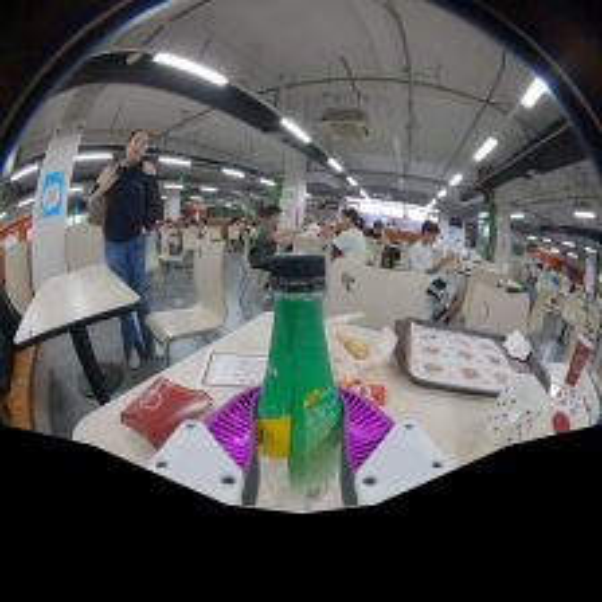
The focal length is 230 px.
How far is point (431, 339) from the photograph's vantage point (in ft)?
1.61

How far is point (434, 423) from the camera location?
0.830 feet

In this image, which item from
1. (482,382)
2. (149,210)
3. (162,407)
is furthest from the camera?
(149,210)

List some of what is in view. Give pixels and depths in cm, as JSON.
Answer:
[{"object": "cap", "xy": [296, 272], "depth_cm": 9.6}, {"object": "green plastic bottle", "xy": [299, 377], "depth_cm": 9.9}, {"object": "cluttered canteen table", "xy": [404, 404], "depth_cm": 29.9}]

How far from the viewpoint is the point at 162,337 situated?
102.3 centimetres

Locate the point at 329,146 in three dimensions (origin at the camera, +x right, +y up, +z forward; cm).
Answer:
(68.5, 392.7, 506.3)

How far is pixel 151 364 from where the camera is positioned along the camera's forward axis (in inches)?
54.23

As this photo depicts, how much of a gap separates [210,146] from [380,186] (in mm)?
5269

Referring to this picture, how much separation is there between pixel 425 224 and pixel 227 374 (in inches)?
94.80

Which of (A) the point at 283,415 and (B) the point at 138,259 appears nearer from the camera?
(A) the point at 283,415

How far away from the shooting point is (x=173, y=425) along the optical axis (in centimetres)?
19.9

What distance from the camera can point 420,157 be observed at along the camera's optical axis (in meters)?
4.81

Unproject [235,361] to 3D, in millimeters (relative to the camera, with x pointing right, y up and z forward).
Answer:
(-116, -106, 383)

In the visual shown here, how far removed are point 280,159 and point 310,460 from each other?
718.8 centimetres

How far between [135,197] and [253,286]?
101.10 inches

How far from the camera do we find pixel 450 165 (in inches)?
183.92

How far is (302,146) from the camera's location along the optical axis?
4303 mm

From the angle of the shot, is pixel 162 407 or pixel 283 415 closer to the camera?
pixel 283 415
